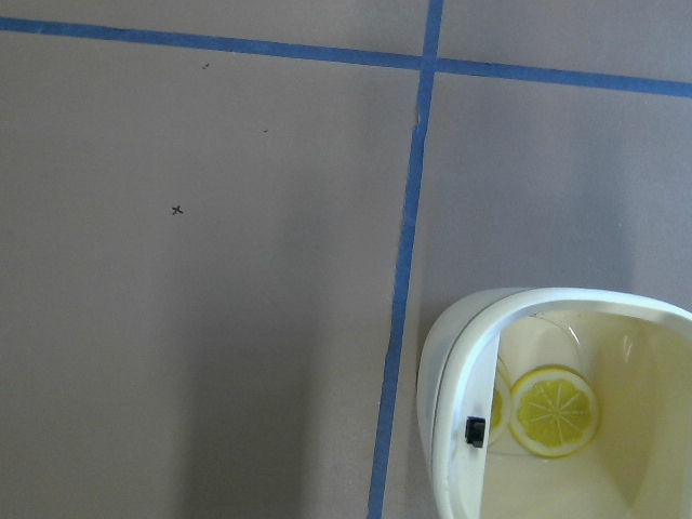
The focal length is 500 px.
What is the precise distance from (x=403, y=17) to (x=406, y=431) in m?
0.297

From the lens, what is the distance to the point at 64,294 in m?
0.364

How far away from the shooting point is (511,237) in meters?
0.354

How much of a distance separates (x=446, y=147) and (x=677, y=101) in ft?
0.545

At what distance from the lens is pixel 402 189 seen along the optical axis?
35.7 centimetres

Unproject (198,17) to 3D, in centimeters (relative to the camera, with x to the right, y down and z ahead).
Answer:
(-11.0, -17.7, 36.8)

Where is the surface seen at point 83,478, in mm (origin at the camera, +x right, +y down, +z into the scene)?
(-190, 159, 359)

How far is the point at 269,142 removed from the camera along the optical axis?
0.362 m

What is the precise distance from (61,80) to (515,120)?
33.4 cm

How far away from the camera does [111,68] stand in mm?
369

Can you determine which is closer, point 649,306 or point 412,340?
point 649,306

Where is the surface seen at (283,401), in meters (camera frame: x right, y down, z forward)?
(-0.045, 0.102, 0.355)

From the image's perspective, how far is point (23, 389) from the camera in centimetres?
36.3

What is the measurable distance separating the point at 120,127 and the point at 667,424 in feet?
1.317

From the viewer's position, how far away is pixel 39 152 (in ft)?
1.209

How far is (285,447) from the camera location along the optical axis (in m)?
0.354

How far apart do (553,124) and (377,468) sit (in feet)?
0.896

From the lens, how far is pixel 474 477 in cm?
22.0

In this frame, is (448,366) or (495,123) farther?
(495,123)

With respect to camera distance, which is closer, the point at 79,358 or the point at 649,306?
the point at 649,306

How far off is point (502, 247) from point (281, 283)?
0.521ft
